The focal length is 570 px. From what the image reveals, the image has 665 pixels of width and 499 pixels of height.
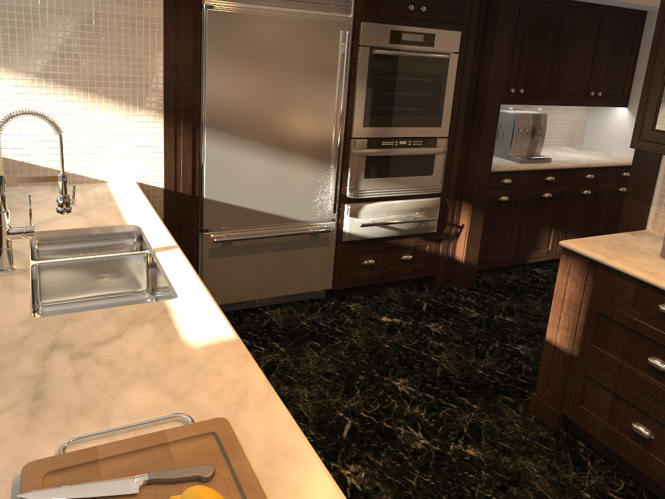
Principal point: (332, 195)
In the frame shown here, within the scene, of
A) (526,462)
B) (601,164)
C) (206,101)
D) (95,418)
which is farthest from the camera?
(601,164)

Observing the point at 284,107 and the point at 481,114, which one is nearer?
the point at 284,107

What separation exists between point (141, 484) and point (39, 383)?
1.52 ft

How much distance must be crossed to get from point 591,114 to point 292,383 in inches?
160

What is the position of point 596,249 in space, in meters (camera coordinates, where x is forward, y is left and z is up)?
(2.55, -1.18, -0.24)

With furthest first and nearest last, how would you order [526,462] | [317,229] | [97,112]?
1. [317,229]
2. [97,112]
3. [526,462]

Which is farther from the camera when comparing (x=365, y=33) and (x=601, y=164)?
(x=601, y=164)

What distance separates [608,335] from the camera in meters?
2.48

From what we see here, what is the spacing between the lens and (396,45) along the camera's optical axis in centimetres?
359

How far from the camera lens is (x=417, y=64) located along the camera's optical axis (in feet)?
12.1

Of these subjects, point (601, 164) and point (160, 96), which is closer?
point (160, 96)

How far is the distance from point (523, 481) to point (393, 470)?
1.77 feet

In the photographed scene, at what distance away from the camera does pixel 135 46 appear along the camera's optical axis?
291 cm

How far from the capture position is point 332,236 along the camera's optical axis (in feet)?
12.3

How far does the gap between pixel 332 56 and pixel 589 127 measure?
10.6 feet

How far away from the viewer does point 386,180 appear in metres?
3.80

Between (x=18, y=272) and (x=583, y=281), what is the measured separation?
7.41ft

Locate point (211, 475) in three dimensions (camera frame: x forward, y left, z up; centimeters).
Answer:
(104, 22, -51)

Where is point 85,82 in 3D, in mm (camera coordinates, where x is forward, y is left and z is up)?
(2851, 1229, 559)

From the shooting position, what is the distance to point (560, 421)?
2727 mm

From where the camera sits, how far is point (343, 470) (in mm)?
2380

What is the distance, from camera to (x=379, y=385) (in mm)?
2996

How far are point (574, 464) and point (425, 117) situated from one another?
2.19 meters
